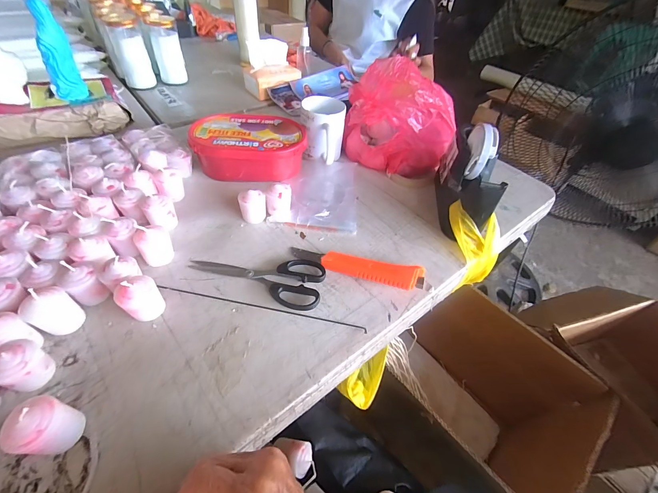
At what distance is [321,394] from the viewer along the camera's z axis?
324 millimetres

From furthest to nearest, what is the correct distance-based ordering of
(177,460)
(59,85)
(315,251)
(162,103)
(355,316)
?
(162,103)
(59,85)
(315,251)
(355,316)
(177,460)

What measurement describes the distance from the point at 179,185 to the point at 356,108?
352 mm

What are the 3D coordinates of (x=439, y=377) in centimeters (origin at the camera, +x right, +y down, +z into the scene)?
(29.7, 35.5, 80.8)

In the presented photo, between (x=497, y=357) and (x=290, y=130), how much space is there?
0.657m

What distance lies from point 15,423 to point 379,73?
64.2cm

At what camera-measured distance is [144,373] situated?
0.986ft

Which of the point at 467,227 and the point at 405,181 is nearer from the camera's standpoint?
the point at 467,227

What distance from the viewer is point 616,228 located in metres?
1.739

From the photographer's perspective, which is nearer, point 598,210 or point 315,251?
point 315,251

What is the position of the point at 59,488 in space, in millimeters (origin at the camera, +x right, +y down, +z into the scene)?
(-221, 198, 245)

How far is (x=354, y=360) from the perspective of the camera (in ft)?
1.106

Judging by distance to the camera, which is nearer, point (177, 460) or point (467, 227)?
point (177, 460)

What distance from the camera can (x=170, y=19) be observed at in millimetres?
724

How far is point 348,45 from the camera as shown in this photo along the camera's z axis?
1215 mm

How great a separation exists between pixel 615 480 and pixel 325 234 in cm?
86.9

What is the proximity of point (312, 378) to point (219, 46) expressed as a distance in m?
1.194

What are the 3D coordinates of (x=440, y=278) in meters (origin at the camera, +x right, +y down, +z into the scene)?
(0.153, 0.044, 0.412)

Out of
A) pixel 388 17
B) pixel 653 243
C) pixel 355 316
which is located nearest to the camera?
pixel 355 316

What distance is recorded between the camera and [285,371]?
31.4 centimetres

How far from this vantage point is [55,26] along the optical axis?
497 millimetres

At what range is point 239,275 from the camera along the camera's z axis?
38.5cm

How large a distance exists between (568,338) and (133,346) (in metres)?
0.890
